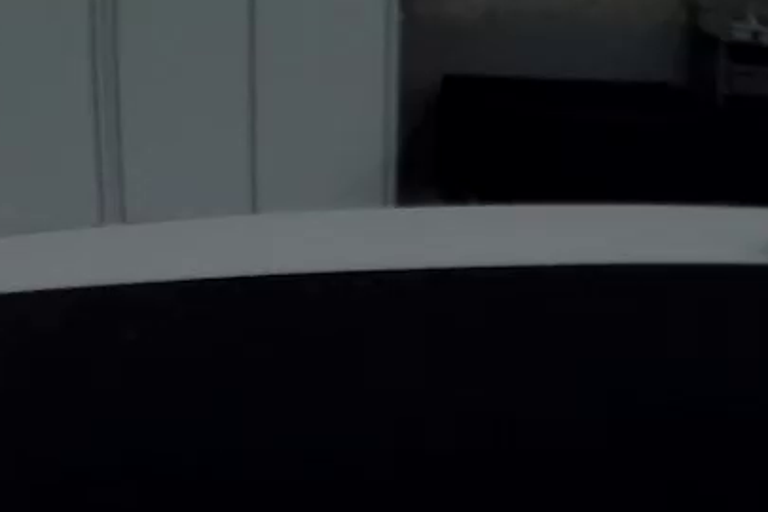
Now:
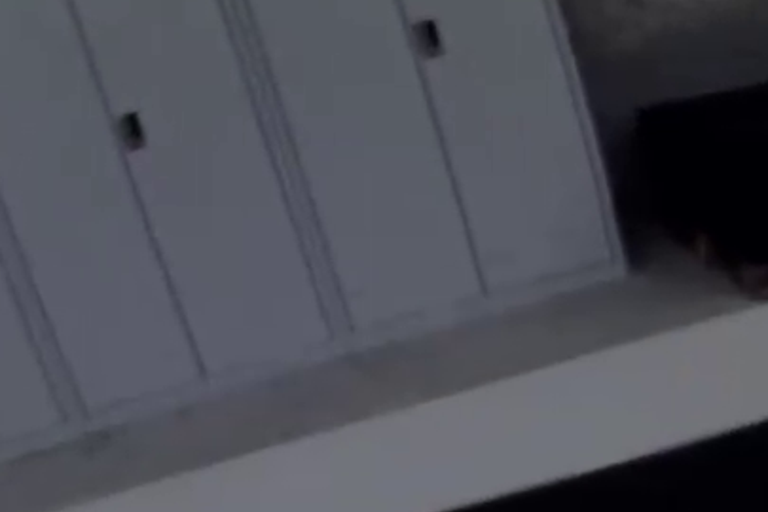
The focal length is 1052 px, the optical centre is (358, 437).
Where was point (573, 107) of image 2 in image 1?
[384, 54]
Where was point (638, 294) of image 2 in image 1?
hidden
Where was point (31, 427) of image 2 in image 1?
out of view
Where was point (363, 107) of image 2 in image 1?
[188, 11]
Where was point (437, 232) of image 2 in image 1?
[223, 140]
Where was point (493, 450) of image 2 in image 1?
[249, 244]
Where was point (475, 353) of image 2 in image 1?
hidden
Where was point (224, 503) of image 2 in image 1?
[9, 251]
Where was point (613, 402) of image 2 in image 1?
[360, 232]
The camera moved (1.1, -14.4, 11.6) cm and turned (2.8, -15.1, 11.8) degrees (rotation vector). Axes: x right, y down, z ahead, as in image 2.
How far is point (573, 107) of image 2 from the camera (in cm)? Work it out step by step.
In image 1: (384, 54)
Lens distortion: too large to triangulate
Depth: about 306.4 cm
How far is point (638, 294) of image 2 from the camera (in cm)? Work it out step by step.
In image 1: hidden, so can't triangulate
Depth: about 311.1 cm
